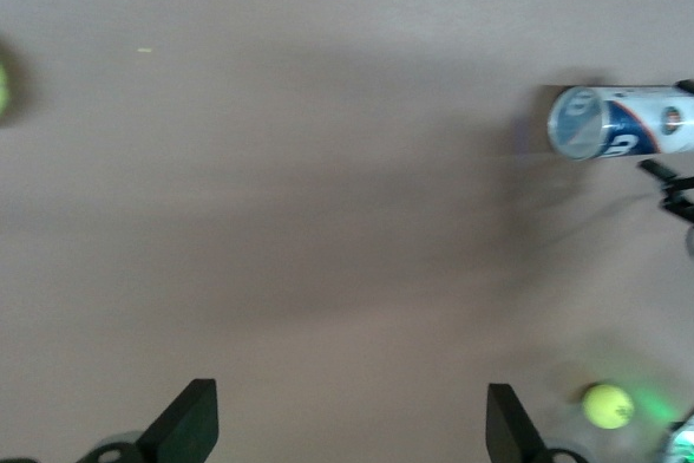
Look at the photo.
Operator: In which lateral direction, left or right, does the can @ 594,121 sit relative to the gripper?
A) right B) left
Robot: A)
Operator: Gripper vs the can @ 594,121 in the camera picture: move up or move down to point straight at it?
A) down B) up
Robot: B)
Operator: Still short of the can @ 594,121 after the jaws advance 20cm straight ahead?
A) No B) Yes
Robot: B)
